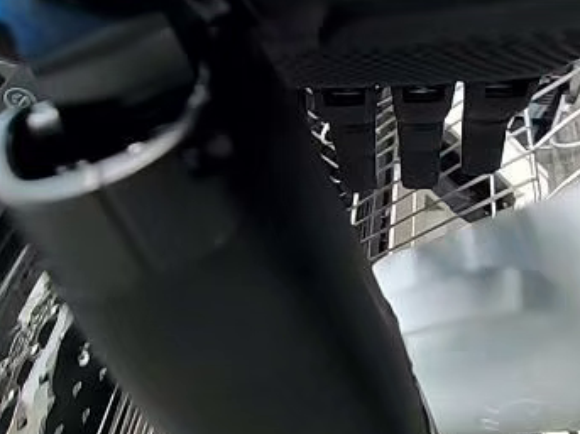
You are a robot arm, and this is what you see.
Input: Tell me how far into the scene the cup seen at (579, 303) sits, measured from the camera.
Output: The cup seen at (579, 303) has a depth from the camera of 12.6 centimetres.
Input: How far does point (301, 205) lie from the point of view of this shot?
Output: The z-distance from the camera to point (301, 205) is 6.1 centimetres.
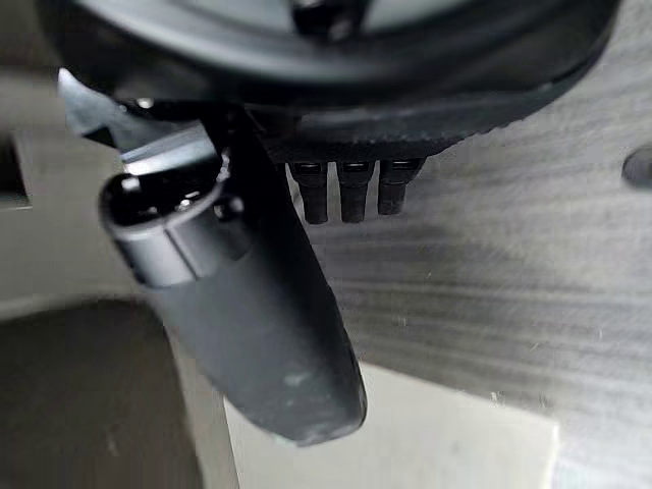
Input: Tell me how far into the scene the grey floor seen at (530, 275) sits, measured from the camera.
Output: The grey floor seen at (530, 275) has a depth from the camera of 60.5 centimetres.
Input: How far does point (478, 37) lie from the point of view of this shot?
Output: The z-distance from the camera to point (478, 37) is 4.1 centimetres.
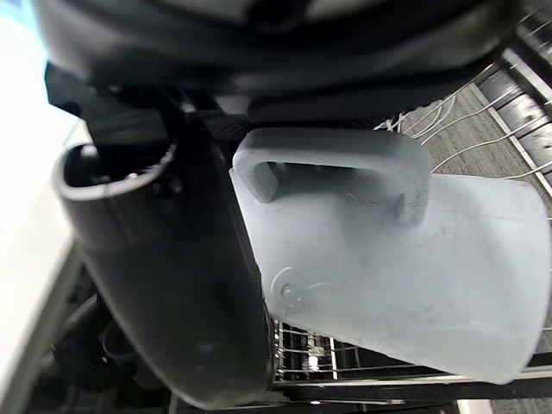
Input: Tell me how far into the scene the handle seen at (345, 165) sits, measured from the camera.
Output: The handle seen at (345, 165) has a depth from the camera of 7.1 centimetres.
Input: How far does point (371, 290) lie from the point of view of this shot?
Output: The z-distance from the camera to point (371, 290) is 8.7 centimetres.
